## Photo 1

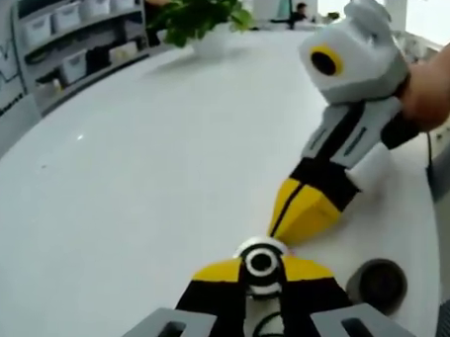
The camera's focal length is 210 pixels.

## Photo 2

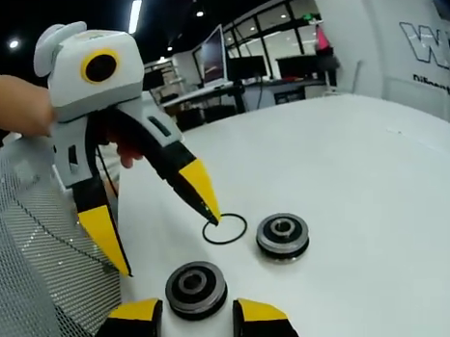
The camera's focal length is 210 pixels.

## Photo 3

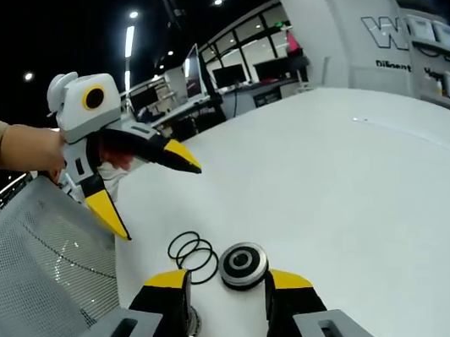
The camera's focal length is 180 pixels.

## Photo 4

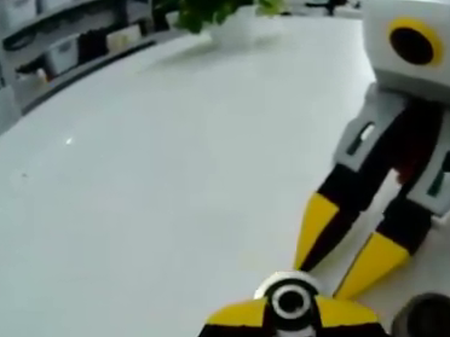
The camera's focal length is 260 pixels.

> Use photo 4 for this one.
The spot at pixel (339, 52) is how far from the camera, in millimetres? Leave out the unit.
560
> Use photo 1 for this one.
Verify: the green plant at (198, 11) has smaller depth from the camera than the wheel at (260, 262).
nope
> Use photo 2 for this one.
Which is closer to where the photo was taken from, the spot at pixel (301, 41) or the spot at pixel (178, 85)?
spot at pixel (301, 41)
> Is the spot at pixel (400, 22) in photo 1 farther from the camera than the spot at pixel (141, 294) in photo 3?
yep
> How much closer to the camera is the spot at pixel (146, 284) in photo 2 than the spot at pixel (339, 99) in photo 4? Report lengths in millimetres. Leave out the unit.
192
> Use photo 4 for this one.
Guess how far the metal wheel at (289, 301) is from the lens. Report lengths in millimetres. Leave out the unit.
117
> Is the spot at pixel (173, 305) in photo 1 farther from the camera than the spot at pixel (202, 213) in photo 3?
nope
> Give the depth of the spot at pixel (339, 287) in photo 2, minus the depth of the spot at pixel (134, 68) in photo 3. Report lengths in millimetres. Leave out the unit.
-3124
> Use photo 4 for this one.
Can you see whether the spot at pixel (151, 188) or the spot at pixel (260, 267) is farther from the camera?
spot at pixel (151, 188)
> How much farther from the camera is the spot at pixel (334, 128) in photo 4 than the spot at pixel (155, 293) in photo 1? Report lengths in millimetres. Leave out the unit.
138
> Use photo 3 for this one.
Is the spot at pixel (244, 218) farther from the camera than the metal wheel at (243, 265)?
yep
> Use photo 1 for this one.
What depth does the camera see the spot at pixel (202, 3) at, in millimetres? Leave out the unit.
517
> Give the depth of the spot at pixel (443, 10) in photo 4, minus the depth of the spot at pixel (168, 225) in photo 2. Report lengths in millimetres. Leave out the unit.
-147
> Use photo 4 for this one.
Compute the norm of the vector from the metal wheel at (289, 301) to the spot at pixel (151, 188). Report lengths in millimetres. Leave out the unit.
170
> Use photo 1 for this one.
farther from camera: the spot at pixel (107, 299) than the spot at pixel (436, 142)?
nope
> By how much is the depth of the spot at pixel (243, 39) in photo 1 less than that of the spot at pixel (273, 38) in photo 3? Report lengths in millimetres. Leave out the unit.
1350
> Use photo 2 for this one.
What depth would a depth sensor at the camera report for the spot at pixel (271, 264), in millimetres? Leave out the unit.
141
